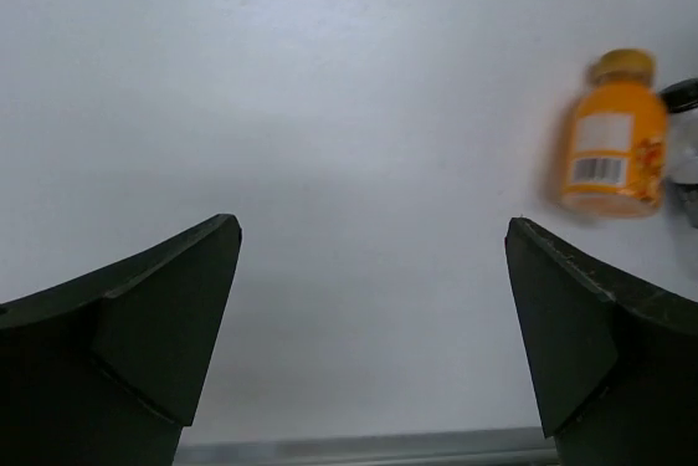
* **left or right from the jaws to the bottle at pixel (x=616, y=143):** Right
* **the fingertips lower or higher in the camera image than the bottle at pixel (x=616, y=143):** Lower
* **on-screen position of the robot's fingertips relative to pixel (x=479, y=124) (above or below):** Below
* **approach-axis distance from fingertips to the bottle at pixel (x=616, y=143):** 13.4cm
